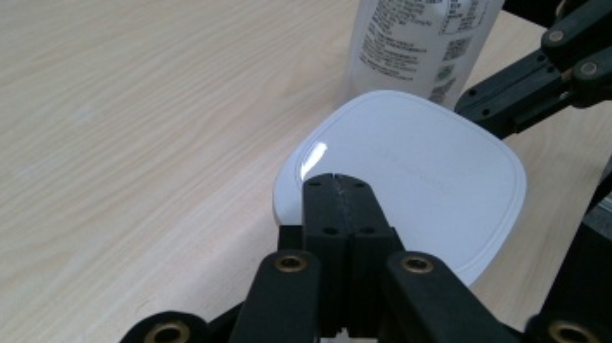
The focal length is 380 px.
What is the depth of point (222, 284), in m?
0.224
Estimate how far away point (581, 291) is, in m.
0.284
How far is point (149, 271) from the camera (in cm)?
22.5
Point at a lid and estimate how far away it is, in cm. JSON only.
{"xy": [442, 172], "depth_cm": 12.2}
